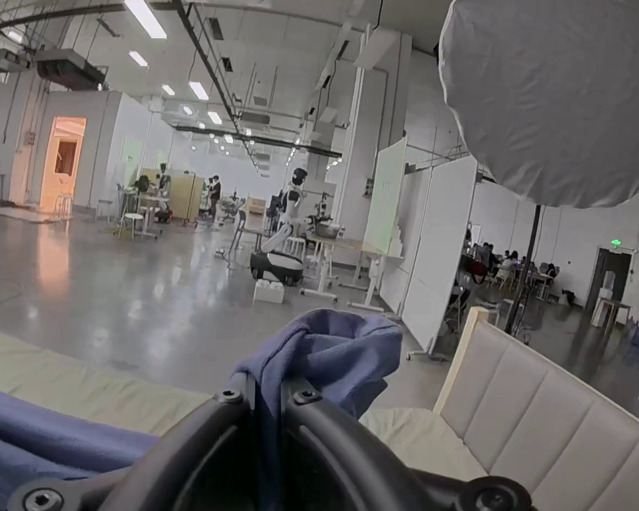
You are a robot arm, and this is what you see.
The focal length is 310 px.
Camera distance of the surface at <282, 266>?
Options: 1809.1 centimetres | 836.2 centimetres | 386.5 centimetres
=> 386.5 centimetres
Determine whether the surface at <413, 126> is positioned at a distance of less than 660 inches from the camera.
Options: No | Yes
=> Yes
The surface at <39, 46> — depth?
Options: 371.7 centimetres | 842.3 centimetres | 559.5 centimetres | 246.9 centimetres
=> 371.7 centimetres
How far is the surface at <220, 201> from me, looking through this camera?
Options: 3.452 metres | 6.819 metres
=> 6.819 metres
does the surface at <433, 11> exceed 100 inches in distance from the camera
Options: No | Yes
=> Yes
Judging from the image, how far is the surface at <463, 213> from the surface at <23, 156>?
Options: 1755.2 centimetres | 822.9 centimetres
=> 822.9 centimetres
